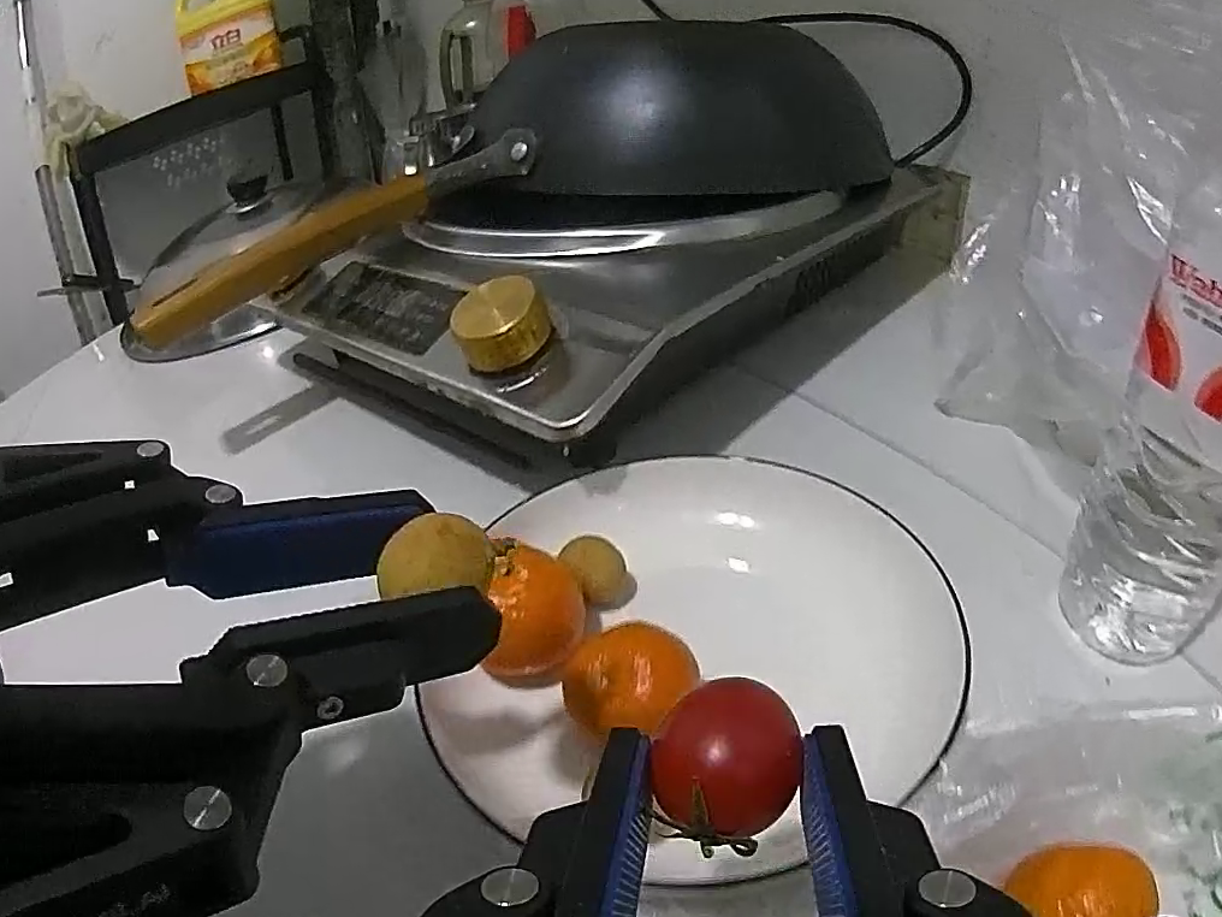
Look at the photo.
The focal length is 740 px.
Which edge should a side-to-side scan start from, right or left, if the loose orange seen at <1081, 885> is meant to come ahead of the black wok?
A) right B) left
A
Of the brass knob and the loose orange seen at <1081, 885>, is the brass knob the one that isn't nearer the camera?
A) yes B) no
A
Compared with panning left, does panning the camera right carry less or more chance of the loose orange seen at <1081, 885> blocking the middle of the view?
A) less B) more
B
Which way, left or right in the image, would the red tomato seen at <727, 753> be shoved if the brass knob were pushed straight into it?
A) left B) right
B
Would 'it's to the left of the brass knob' be a correct hint for locating the red tomato seen at <727, 753> in this photo?
A) yes B) no
B
